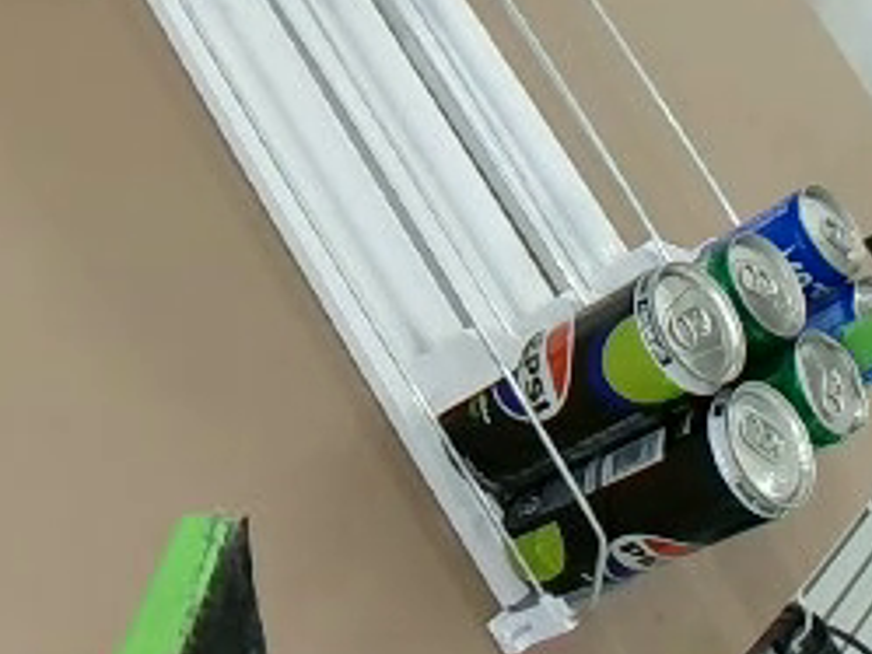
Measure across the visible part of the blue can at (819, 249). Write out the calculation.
Physical size ≈ 5.4 cm
Endpoints: (778, 203), (851, 284)
Size in the image = sqrt((851 - 778)^2 + (284 - 203)^2) = 109 px
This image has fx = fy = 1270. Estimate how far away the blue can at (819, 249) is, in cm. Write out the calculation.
Depth = focal length * physical size / size in the image = 1270 * 5.4 / 109 = 62.9 cm
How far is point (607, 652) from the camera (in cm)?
56.9
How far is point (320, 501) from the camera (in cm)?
51.7
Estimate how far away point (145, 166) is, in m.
0.549
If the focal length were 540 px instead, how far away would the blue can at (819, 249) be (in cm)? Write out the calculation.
Depth = focal length * physical size / size in the image = 540 * 5.4 / 109 = 26.8 cm
